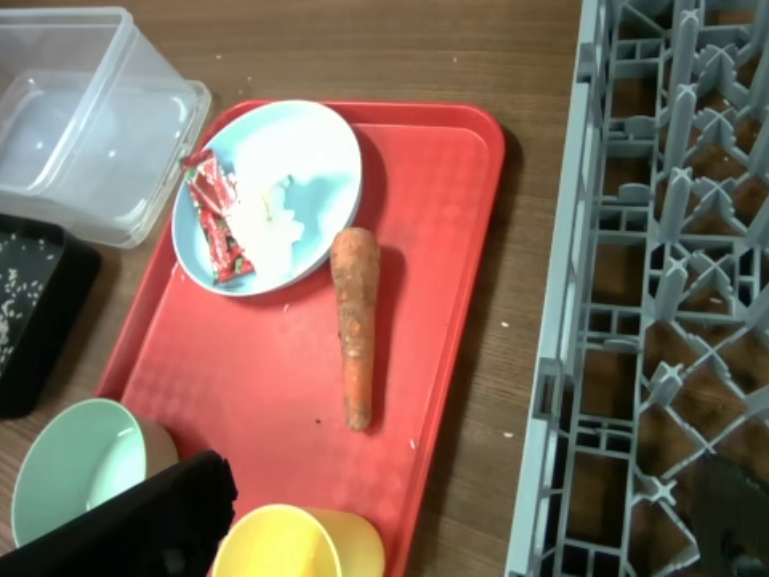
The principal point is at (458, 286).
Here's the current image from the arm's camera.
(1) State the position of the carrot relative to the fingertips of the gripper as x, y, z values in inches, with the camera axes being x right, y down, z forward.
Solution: [-2.9, -2.5, 11.0]
